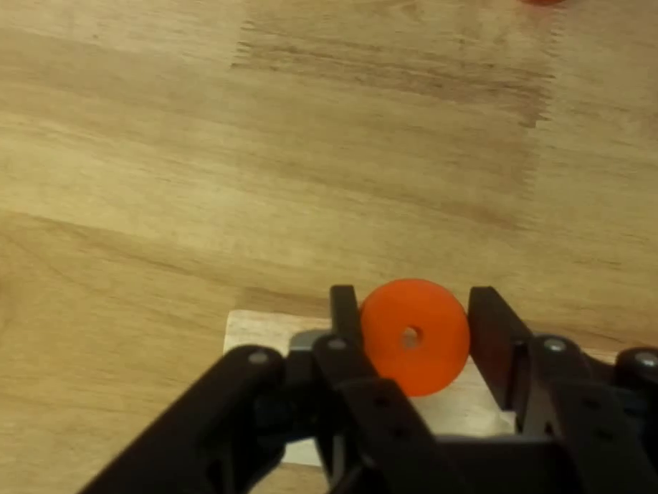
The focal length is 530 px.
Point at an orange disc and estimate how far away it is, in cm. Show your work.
Pixel: (411, 312)
Edge pixels: (408, 279), (424, 395)
Size in pixels = sqrt((424 - 408)^2 + (395 - 279)^2) = 117 px
Actual size ≈ 3.7 cm
Depth = focal length * actual size / size in pixels = 530 * 3.7 / 117 = 16.8 cm
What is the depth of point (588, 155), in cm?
22.0
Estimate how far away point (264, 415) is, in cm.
11.3
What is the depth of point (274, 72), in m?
0.223
